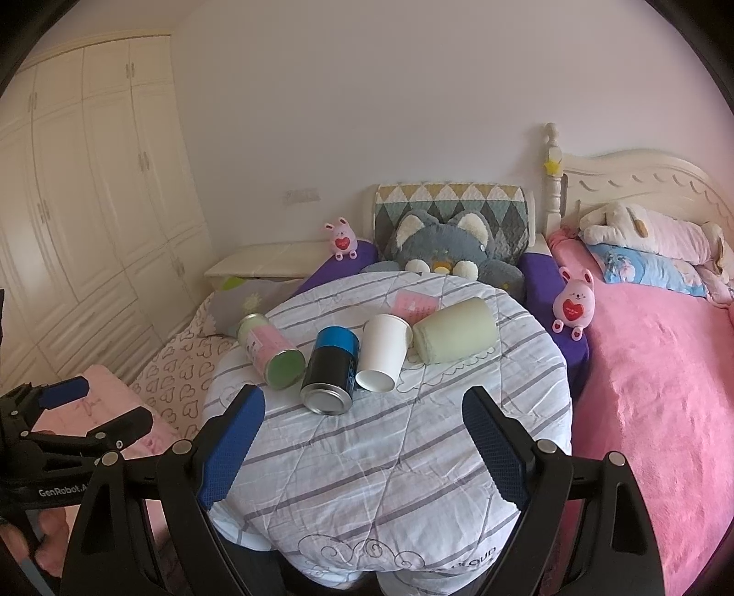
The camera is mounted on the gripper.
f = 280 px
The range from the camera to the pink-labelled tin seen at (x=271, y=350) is 38 cm.
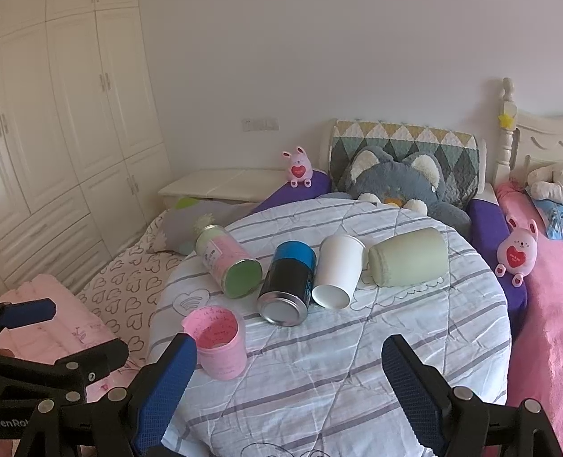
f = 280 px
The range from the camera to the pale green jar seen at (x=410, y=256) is 35 cm.
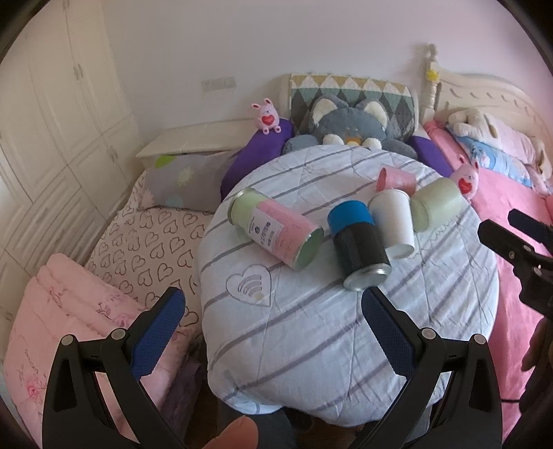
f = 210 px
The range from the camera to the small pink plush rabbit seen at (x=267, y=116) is 88 cm.
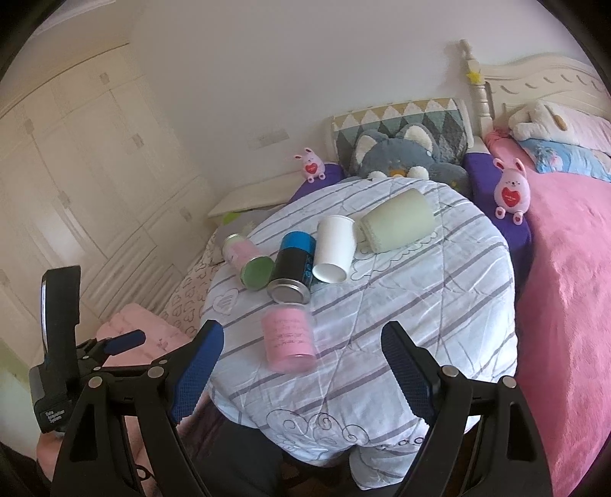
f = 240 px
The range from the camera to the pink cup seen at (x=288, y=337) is 25 cm.
